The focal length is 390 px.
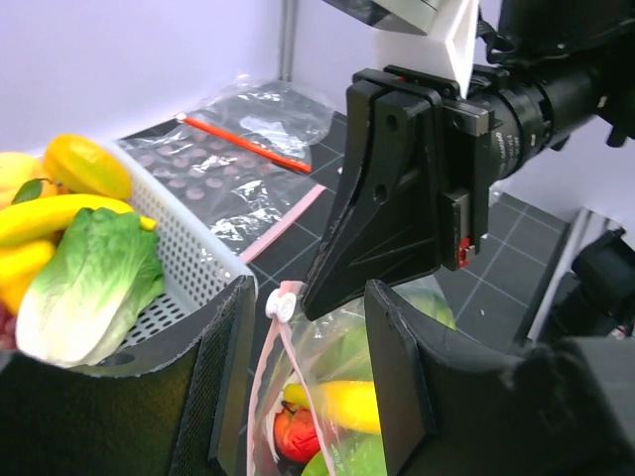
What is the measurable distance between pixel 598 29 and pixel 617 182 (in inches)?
24.52

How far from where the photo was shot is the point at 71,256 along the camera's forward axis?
1.189 ft

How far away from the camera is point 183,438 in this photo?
0.068m

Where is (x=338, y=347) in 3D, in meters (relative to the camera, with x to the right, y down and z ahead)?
(0.012, 0.064, 0.232)

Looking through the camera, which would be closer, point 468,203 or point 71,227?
point 468,203

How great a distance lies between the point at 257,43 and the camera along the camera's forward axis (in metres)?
0.862

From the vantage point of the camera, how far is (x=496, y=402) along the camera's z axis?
49 millimetres

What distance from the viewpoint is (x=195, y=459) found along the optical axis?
0.253ft

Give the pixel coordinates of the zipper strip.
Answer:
(254, 405)

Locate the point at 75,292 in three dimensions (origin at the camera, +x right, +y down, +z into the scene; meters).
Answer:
(-0.224, 0.048, 0.357)

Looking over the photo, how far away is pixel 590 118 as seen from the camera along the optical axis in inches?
8.50

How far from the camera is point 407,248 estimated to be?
0.205 m

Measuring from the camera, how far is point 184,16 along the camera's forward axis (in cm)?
69.1

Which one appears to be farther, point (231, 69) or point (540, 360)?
point (231, 69)

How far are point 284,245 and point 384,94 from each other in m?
0.390

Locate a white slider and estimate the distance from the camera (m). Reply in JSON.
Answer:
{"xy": [281, 302], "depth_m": 0.199}

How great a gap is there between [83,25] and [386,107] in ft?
2.016

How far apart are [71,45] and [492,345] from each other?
2.373 feet

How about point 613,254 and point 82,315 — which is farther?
point 613,254
